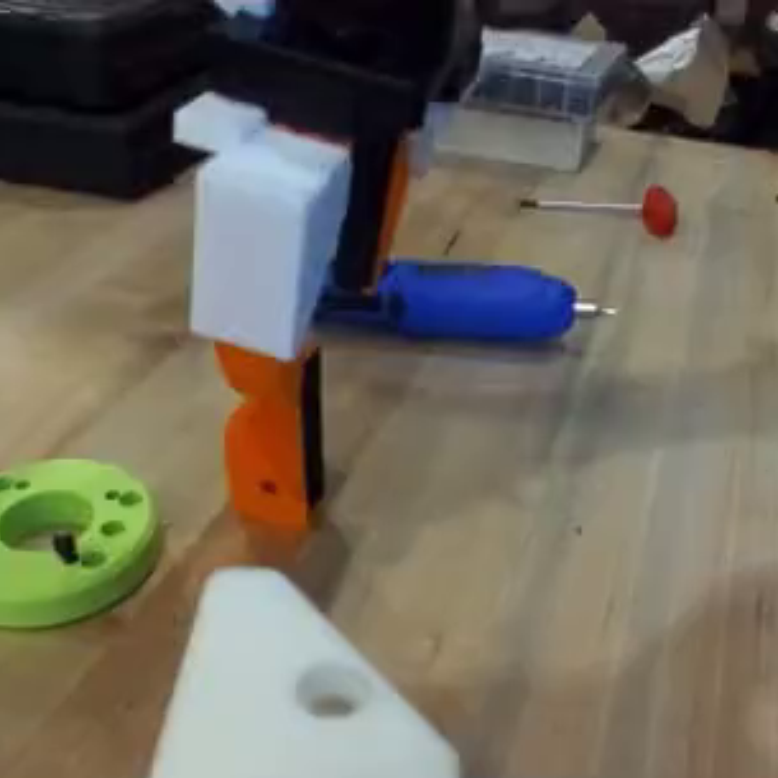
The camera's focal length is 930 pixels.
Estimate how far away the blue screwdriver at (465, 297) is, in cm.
54.8
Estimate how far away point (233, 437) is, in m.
0.399
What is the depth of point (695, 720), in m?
0.349
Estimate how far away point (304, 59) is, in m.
0.259
